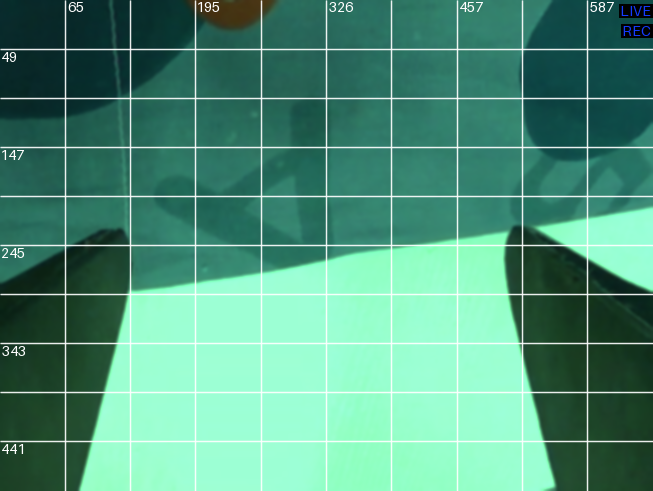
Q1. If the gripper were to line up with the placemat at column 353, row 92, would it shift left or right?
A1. right

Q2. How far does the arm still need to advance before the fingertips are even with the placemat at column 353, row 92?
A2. roughly 4.7 cm

